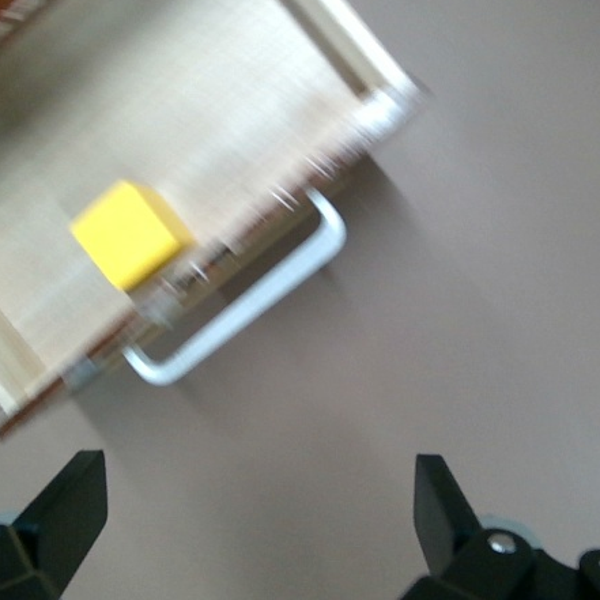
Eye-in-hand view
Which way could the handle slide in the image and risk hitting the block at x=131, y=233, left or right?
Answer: left
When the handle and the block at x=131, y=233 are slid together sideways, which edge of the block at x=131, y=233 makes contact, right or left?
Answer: right
